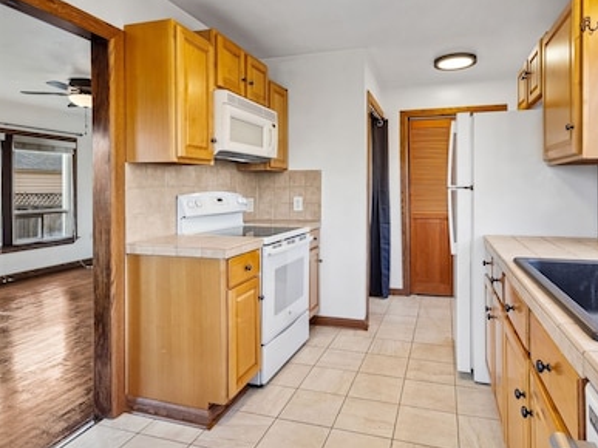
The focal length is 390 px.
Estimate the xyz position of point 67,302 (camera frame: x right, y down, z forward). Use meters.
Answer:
(-2.39, 0.78, 4.43)

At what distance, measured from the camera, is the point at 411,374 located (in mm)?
2532

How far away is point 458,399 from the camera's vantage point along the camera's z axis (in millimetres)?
2223

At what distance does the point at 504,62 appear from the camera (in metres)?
3.39

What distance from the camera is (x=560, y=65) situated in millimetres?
1669

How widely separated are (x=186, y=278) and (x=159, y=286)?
0.17 metres

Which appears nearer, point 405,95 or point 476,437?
point 476,437

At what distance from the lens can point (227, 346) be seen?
6.76 feet

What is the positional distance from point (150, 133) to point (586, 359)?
2.04m

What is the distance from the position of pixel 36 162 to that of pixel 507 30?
5992 millimetres

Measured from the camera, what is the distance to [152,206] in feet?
7.77

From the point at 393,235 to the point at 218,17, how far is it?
2843mm

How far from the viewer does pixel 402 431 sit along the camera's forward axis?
1971 mm

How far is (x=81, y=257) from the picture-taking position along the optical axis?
6322mm

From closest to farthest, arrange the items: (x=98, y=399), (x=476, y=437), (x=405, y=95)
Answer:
(x=476, y=437) → (x=98, y=399) → (x=405, y=95)

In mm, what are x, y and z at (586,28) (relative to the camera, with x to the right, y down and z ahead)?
(1163, -790, 1429)

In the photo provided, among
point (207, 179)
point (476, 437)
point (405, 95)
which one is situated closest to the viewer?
point (476, 437)

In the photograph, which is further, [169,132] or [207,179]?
[207,179]

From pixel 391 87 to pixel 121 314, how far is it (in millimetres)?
3478

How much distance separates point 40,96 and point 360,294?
14.9 ft

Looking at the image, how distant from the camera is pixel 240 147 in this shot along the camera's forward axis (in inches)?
101

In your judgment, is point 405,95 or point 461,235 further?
point 405,95

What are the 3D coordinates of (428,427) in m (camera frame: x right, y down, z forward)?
(0.65, 0.99, 1.99)
